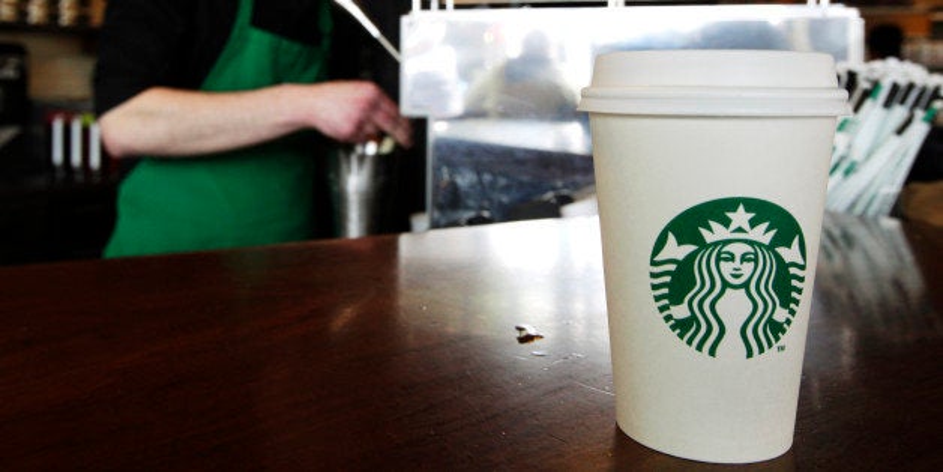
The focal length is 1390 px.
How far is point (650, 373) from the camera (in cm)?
50.7
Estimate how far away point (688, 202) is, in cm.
48.8
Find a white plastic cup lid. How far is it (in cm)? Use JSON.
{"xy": [714, 83], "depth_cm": 47.9}
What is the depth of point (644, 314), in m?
0.504
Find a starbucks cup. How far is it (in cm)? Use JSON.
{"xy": [709, 239], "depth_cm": 48.8}
